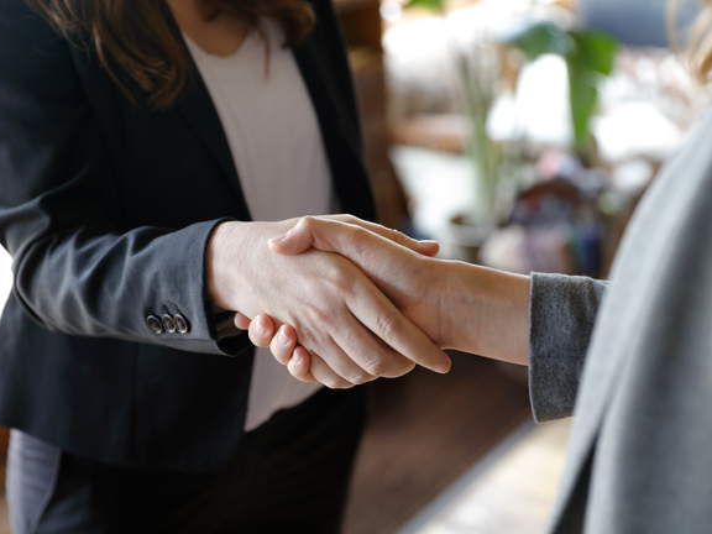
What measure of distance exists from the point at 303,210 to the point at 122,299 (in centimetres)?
15

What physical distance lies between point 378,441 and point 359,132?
1022mm

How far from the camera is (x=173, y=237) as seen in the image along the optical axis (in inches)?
17.8

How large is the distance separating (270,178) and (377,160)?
3.42ft

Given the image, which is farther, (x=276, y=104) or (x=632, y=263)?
(x=276, y=104)

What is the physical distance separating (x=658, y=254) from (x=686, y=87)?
2.33 m

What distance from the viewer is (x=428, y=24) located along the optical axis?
6.97 ft

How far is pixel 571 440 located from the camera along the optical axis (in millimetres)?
351

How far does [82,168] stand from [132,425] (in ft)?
0.68

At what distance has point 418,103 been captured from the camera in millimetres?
2279

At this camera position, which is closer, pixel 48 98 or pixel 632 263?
pixel 632 263

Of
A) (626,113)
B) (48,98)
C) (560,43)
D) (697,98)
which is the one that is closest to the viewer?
(48,98)

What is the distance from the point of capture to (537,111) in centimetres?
227

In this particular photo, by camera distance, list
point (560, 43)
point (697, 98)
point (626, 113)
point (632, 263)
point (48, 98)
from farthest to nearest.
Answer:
1. point (626, 113)
2. point (560, 43)
3. point (697, 98)
4. point (48, 98)
5. point (632, 263)

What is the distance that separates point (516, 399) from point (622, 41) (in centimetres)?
201

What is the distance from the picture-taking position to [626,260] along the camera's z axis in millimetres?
346

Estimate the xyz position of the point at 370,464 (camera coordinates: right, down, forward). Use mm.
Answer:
(29, 395, 1485)

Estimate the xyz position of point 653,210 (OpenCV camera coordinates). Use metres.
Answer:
(0.14, -0.03, 0.34)

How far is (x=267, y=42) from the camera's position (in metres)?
0.54

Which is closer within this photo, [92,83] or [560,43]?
[92,83]

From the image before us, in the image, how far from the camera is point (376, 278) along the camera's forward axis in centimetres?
45

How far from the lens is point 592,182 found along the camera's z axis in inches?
71.9

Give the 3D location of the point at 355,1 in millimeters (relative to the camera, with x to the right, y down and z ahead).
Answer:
(-1, -488, 1364)
